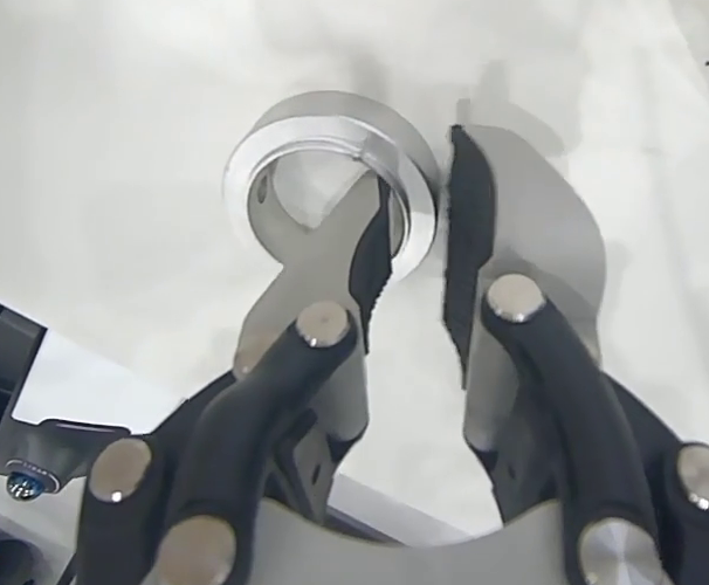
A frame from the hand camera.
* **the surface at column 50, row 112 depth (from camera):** 14 centimetres
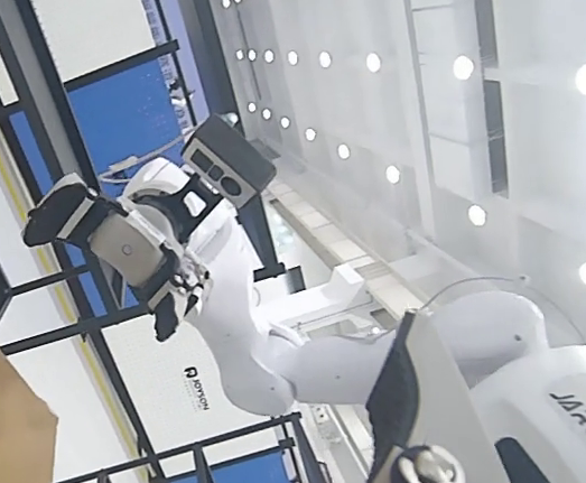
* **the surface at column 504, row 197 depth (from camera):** 580 centimetres
